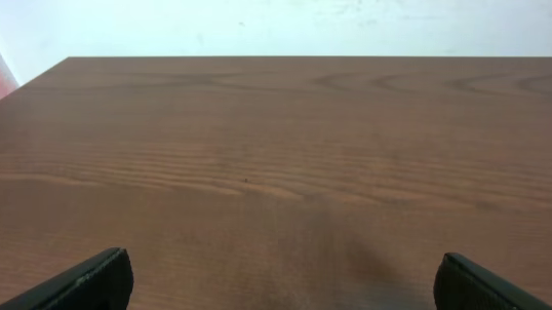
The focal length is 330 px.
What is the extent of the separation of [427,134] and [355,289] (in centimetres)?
22.5

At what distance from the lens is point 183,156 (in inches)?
15.45

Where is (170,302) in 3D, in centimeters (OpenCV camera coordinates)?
(-8.0, 11.2, 25.4)

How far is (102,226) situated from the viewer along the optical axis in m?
0.318

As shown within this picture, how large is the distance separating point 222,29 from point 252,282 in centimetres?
48.9

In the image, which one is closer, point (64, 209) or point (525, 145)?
point (64, 209)

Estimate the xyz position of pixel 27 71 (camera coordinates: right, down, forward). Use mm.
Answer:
(-547, -184, 731)

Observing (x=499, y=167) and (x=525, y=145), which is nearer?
(x=499, y=167)

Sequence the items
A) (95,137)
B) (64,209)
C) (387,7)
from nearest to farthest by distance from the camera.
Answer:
(64,209), (95,137), (387,7)

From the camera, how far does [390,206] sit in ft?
1.019

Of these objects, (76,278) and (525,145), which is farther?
(525,145)

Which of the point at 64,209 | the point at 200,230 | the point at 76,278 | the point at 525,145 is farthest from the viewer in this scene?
the point at 525,145

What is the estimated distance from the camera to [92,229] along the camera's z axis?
0.316m

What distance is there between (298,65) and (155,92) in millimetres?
239

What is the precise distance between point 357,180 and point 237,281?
15.7 cm

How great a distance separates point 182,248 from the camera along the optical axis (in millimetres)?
292

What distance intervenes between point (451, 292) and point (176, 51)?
2.158 ft

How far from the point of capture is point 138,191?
0.352 m

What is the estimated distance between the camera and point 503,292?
6.9 centimetres

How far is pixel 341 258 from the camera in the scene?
0.273 metres

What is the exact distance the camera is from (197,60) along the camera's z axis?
0.620 m

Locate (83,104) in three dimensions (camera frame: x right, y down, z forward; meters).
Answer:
(-0.298, -0.079, 0.516)

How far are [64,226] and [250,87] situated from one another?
12.13 inches
